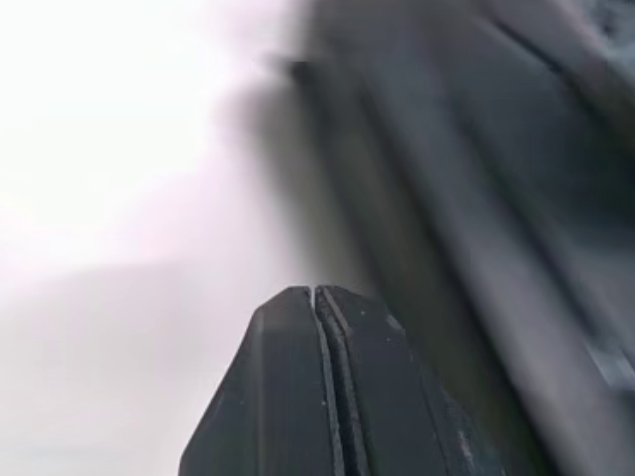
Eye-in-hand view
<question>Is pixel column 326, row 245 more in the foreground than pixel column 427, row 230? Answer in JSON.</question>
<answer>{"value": false}</answer>
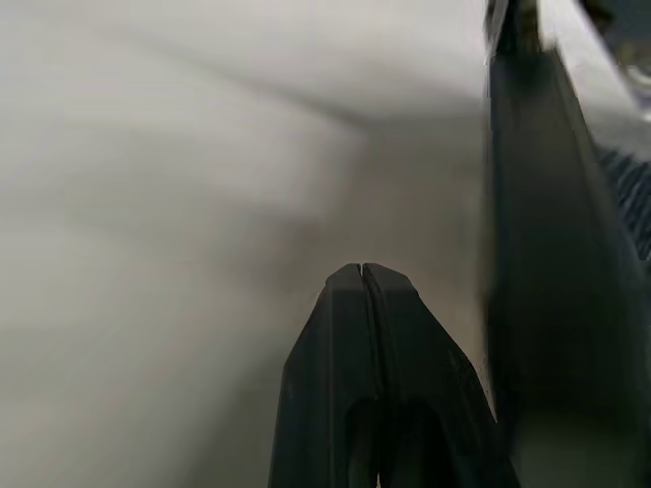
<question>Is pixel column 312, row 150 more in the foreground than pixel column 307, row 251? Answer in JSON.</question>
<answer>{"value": false}</answer>
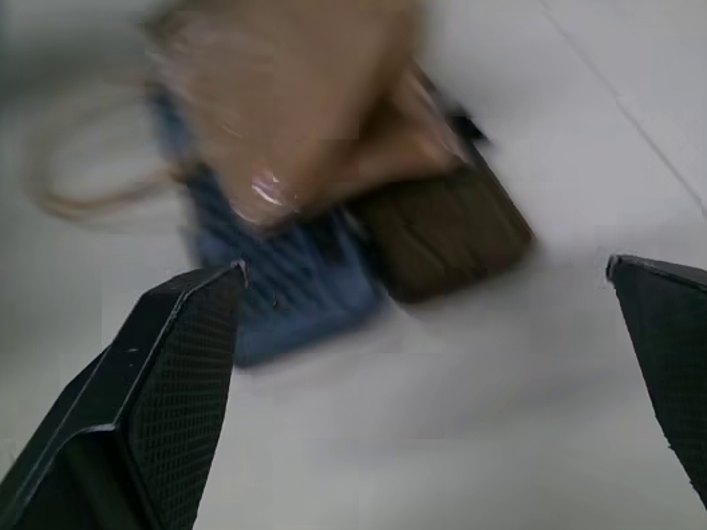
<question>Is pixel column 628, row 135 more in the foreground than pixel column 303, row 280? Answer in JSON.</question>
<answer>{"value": false}</answer>
